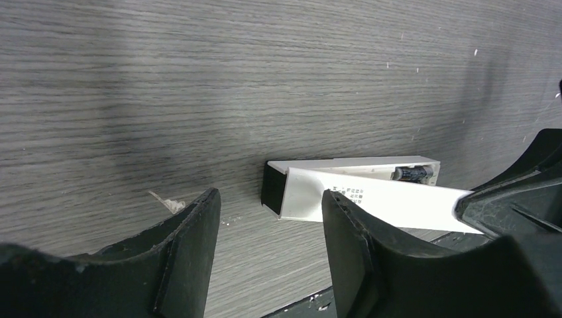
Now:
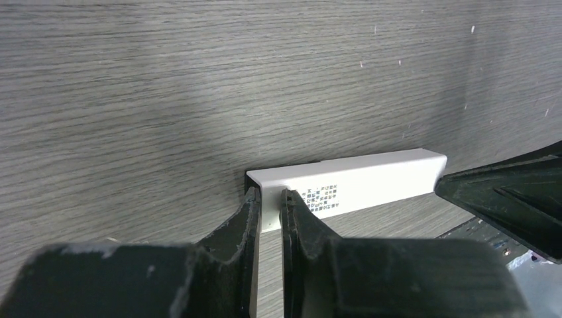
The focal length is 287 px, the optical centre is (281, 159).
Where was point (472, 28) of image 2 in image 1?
[475, 51]
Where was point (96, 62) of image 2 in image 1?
[173, 16]
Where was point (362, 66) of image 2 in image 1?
[388, 67]
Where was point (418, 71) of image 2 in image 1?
[431, 80]
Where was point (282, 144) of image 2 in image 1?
[315, 126]
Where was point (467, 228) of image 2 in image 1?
[453, 238]
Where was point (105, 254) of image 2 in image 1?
on the gripper
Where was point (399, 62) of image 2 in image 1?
[417, 69]
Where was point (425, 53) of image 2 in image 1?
[437, 65]
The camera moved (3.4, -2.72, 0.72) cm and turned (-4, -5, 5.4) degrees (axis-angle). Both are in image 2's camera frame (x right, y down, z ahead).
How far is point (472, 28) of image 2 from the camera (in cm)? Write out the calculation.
In image 1: (475, 51)
Lens distortion: small
Without the rotation = (475, 51) rotated by (4, 5, -5.4) degrees = (508, -2)
Parallax in x = 508 - 472 = 36 px
Pixels from centre = 508 - 281 = 227 px
Depth = (focal length × move right - pixels from centre × move ahead) / parallax = (287 × 3.4 - 227 × 0.72) / 36 = (975.8 - 163.44) / 36 = 812.36 / 36 = 22.6 cm
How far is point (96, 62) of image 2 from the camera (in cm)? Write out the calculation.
In image 1: (173, 16)
Lens distortion: small
Without the rotation = (173, 16) rotated by (4, 5, -5.4) degrees = (184, 5)
Parallax in x = 184 - 96 = 88 px
Pixels from centre = 184 - 281 = -97 px
Depth = (focal length × move right - pixels from centre × move ahead) / parallax = (287 × 3.4 - (-97) × 0.72) / 88 = (975.8 - (-69.84)) / 88 = 1045.64 / 88 = 11.9 cm
